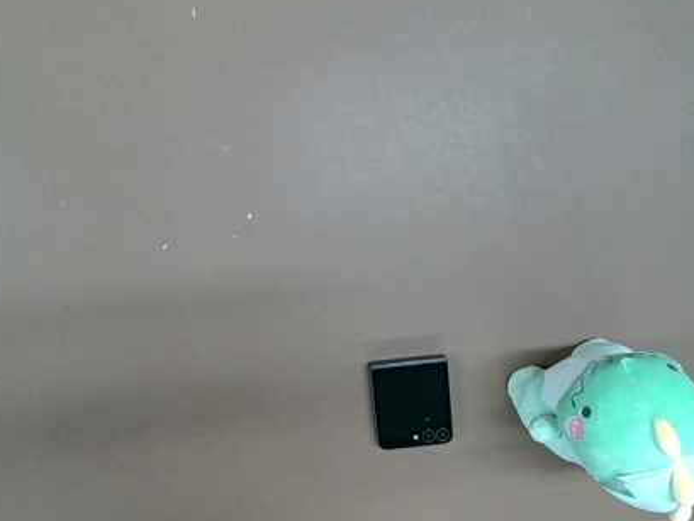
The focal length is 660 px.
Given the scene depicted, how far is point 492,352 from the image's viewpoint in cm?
61.0

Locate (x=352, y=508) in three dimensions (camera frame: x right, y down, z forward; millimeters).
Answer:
(5, 240, 621)

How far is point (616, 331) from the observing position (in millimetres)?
611

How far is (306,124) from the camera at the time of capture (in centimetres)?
58.7

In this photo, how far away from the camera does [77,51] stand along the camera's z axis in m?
0.575

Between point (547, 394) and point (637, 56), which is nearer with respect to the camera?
point (547, 394)

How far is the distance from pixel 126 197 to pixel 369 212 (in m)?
0.218

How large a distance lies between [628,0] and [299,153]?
0.313 m

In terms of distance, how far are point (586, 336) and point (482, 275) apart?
114 mm

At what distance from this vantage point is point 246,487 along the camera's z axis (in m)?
0.616

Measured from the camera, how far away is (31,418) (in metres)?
0.604

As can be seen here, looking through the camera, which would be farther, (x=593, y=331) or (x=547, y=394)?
(x=593, y=331)

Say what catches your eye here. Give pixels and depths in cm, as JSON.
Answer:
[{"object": "plush toy", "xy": [626, 426], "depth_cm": 43.8}]

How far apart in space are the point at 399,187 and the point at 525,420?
232 mm

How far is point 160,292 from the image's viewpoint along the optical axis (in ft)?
1.959

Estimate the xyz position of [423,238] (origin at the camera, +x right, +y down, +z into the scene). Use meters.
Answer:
(0.069, -0.019, 0.599)

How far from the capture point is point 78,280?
23.38 inches

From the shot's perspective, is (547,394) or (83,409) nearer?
(547,394)
